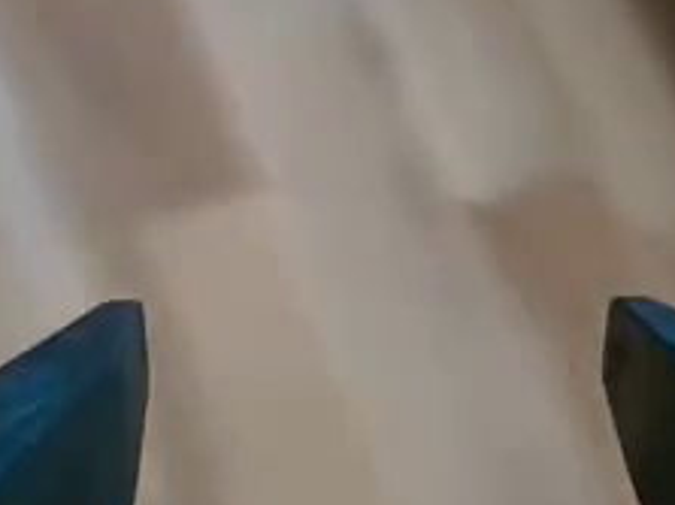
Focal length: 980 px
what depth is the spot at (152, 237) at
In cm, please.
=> Somewhere near 20.3 centimeters.
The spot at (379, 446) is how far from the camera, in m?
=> The camera is 0.206 meters from the spot at (379, 446).
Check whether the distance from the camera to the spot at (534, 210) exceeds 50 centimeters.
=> No
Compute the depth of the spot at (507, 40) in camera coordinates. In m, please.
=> The depth is 0.248 meters.
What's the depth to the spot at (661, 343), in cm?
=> 9.4 centimeters.
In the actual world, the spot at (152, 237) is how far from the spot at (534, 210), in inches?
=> I'd say 3.6 inches.
